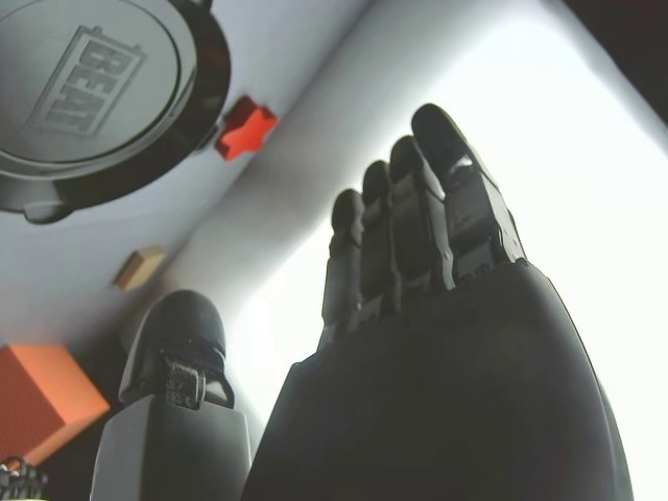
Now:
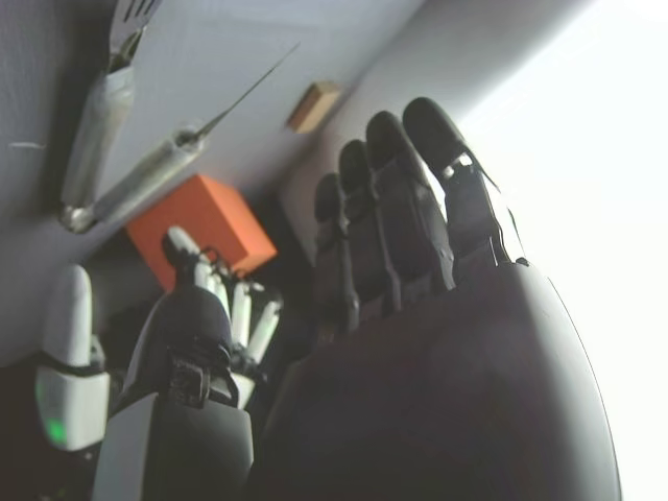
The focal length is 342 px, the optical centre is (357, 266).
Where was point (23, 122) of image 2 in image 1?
out of view
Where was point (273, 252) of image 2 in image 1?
[104, 408]
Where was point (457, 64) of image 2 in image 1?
[269, 226]
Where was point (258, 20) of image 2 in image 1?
[56, 227]
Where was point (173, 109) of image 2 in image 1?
out of view
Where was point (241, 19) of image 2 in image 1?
[36, 230]
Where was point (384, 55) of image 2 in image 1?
[208, 219]
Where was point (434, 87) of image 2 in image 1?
[254, 242]
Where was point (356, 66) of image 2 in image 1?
[180, 231]
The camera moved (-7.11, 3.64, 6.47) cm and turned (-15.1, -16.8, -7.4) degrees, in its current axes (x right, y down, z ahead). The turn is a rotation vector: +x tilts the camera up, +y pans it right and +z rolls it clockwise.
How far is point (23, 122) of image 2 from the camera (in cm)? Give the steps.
In image 1: out of view, so can't triangulate
Estimated depth: about 18.1 cm
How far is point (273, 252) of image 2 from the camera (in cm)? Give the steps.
In image 1: (104, 408)
Lens distortion: small
With the camera's turn undone = (104, 408) rotated by (15.1, 16.8, 7.4) degrees = (236, 277)
Shift in x = 236 - 273 = -37 px
Pixels from centre = 236 - 357 = -121 px
Depth = (focal length * move right - pixels from centre * move ahead) / shift = (342 * (-7.11) - (-121) * 6.47) / (-37) = (-2431.62 - (-782.87)) / (-37) = -1648.75 / (-37) = 44.6 cm
